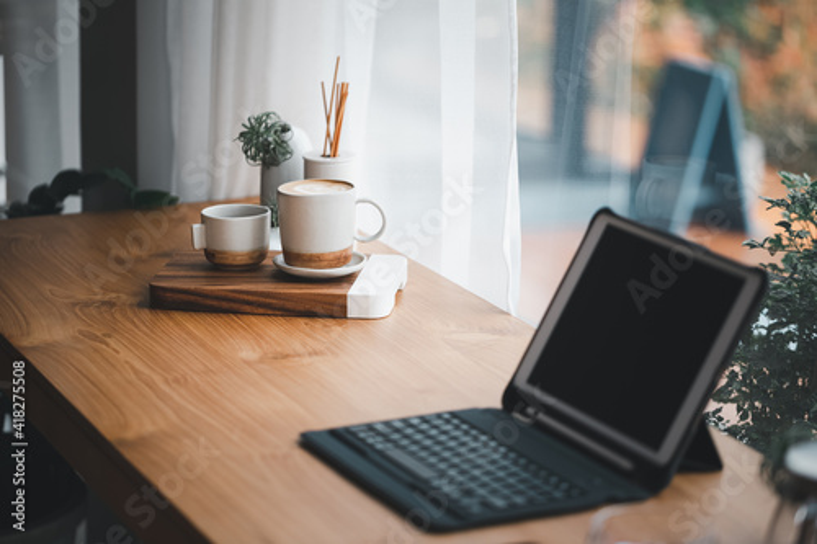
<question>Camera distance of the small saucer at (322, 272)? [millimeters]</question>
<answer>Close to 1413 millimeters.</answer>
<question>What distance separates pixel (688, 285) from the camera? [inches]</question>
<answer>The camera is 43.4 inches from pixel (688, 285).</answer>
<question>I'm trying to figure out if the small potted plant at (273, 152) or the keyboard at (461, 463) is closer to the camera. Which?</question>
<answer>The nearer one is the keyboard.</answer>
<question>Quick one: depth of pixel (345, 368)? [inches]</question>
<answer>It's 50.0 inches away.</answer>
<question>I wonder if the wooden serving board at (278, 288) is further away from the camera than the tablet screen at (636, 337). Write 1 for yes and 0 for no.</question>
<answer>1</answer>
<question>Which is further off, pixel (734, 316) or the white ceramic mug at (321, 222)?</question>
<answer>The white ceramic mug at (321, 222).</answer>
